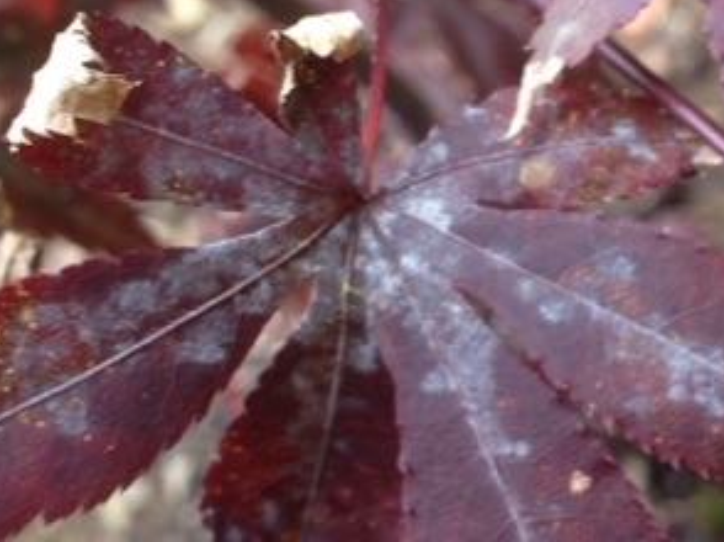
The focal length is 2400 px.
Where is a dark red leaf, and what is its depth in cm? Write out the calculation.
Pixel: (158, 129)
Edge pixels: (35, 84), (343, 186)
Span in the image = √((343 - 35)² + (186 - 84)²) = 324 px
Real span ≈ 3.0 cm
Depth = focal length · real span / span in the image = 2400 · 3.0 / 324 = 22.2 cm
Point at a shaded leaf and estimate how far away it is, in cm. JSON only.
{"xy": [673, 351], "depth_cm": 22.9}
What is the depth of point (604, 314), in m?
0.229
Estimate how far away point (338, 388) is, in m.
0.236
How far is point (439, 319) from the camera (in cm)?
23.1
